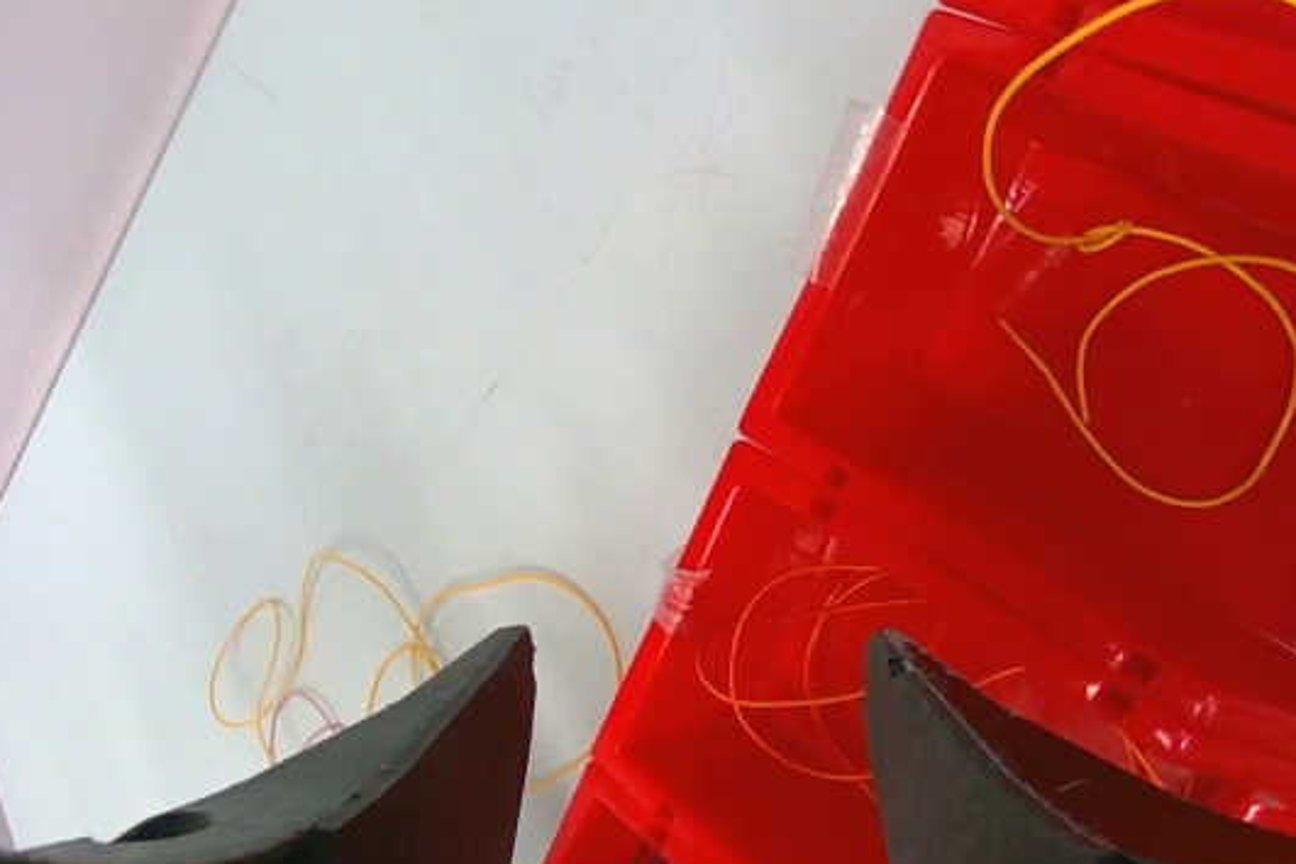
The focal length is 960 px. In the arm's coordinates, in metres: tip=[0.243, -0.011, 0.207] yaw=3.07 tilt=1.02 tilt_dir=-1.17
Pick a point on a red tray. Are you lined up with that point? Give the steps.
Red tray: at (1265, 628)
Spot straight below the gripper: (962, 586)
Offset right in the picture ≈ 0.058 m
Offset up in the picture ≈ -0.015 m
Picture right, in the arm's axes = (cos(yaw), sin(yaw)) = (cos(3.07), sin(3.07)) = (-0.997, 0.072)
Picture up, in the arm's axes = (-sin(yaw), cos(yaw)) = (-0.072, -0.997)
Move = offset right * picture right + offset up * picture up = 0.058 * (-0.997, 0.072) + (-0.015) * (-0.072, -0.997) = (-0.057, 0.019) m
Goal = tip + move = (0.243, -0.011) + (-0.057, 0.019) = (0.186, 0.008) m
Length of the move = sqrt((-0.057)^2 + 0.019^2) = 0.060 m
Lined up (within 0.02 m)? 0.060 >= 0.02, so no
